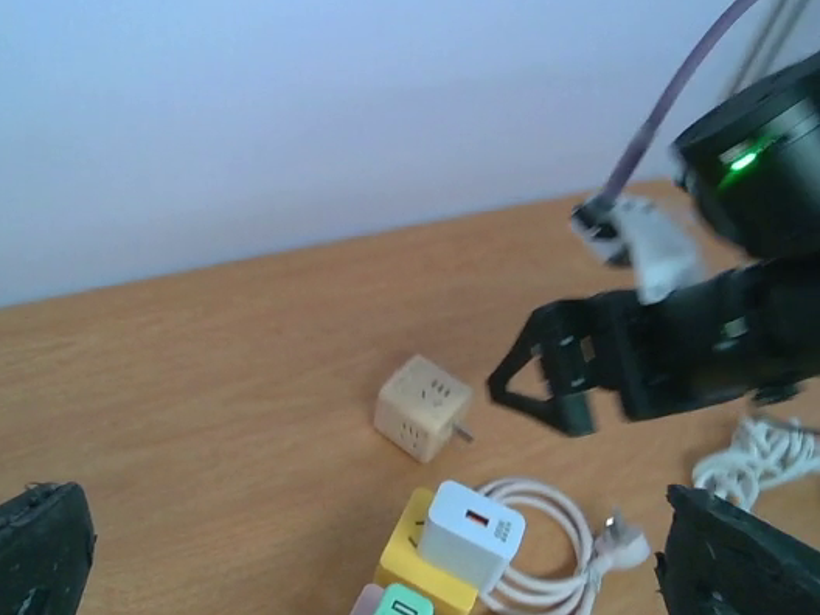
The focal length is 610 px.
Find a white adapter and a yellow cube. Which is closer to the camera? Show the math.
White adapter: pixel (471, 539), depth ≈ 32.0 cm
Yellow cube: pixel (401, 566), depth ≈ 35.5 cm
Comparison: 32.0 < 35.5
Answer: white adapter
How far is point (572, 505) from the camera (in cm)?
47.3
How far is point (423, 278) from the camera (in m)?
0.660
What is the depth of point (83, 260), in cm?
58.1
